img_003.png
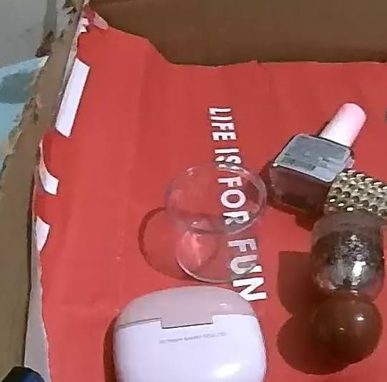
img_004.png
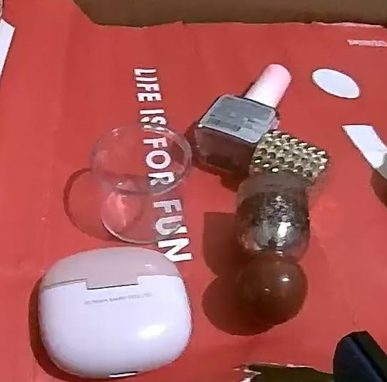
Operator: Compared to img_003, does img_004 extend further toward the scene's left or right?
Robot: Right
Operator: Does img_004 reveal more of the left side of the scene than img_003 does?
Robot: No
